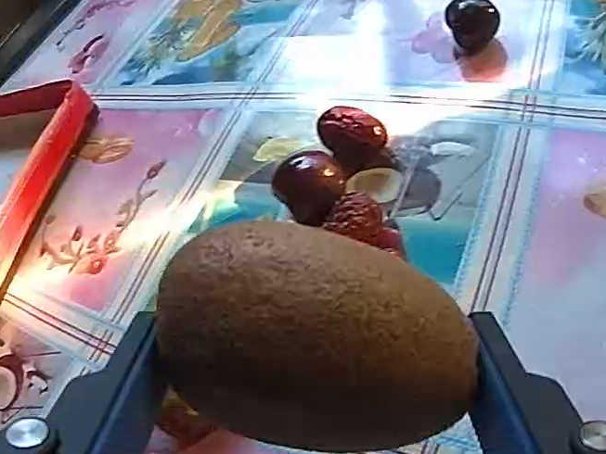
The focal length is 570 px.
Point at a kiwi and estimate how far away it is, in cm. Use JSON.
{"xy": [299, 337], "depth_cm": 9.3}
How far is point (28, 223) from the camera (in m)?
0.28
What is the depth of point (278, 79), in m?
0.30
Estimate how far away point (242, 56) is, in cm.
32.3
